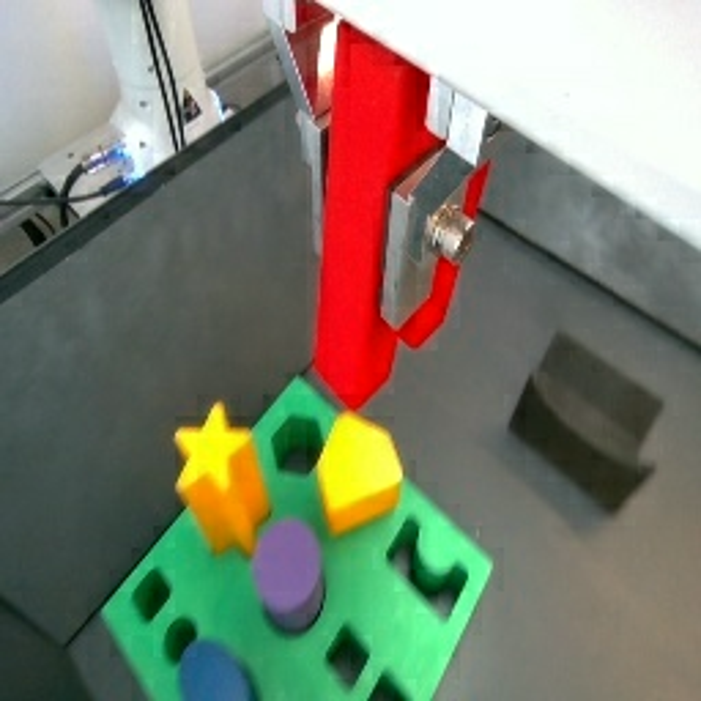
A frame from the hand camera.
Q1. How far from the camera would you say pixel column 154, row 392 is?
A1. The depth is 41.7 cm.

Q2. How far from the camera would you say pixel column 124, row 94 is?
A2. The depth is 57.3 cm.

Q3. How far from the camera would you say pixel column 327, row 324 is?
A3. The depth is 16.1 cm.

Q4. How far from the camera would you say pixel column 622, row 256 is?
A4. The depth is 55.4 cm.

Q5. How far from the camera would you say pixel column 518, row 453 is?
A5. The depth is 46.2 cm.

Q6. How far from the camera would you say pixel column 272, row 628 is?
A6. The depth is 33.8 cm.

